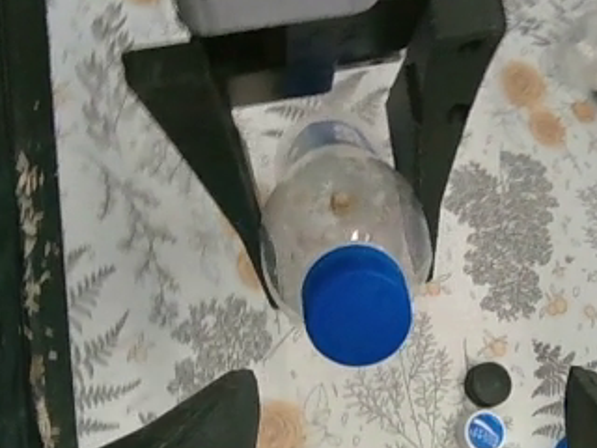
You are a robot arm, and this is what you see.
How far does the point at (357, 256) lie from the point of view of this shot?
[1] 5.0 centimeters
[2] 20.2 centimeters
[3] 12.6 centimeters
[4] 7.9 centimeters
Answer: 2
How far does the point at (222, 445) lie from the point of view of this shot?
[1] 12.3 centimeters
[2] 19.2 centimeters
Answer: 1
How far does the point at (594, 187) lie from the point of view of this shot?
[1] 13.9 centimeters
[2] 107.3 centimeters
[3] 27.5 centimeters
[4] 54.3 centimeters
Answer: 4
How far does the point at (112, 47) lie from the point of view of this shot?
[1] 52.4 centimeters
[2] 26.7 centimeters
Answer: 1
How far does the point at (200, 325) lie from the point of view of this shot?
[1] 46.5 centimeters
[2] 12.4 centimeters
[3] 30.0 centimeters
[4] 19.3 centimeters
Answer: 1
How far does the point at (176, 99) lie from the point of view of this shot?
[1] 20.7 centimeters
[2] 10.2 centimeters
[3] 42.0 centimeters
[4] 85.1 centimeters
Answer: 1
